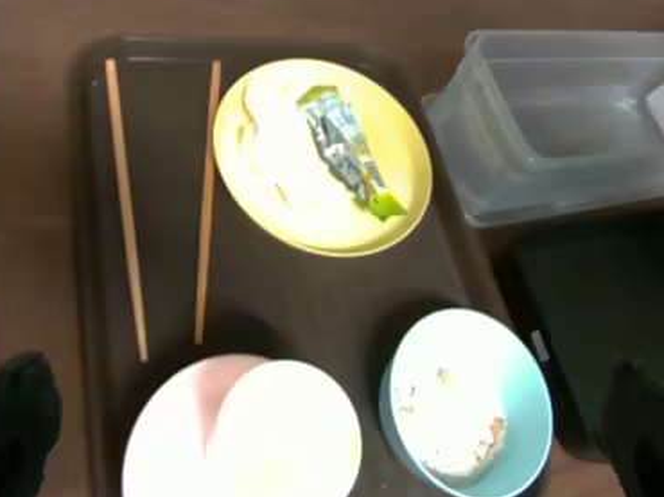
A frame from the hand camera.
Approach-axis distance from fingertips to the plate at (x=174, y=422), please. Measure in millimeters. 168 millimeters
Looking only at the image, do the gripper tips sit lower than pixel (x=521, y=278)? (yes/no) yes
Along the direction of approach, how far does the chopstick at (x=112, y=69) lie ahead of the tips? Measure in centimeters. 38 centimeters
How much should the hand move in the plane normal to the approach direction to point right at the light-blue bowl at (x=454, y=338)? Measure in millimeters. right by 94 millimeters; down by 216 millimeters
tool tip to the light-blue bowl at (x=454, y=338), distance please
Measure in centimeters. 35 centimeters
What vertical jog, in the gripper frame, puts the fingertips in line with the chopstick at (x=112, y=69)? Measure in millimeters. down by 52 millimeters
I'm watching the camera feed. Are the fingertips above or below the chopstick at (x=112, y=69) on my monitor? below
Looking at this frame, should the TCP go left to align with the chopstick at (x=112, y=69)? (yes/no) yes
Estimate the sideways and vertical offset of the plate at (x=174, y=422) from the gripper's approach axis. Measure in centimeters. left by 9 centimeters; down by 20 centimeters
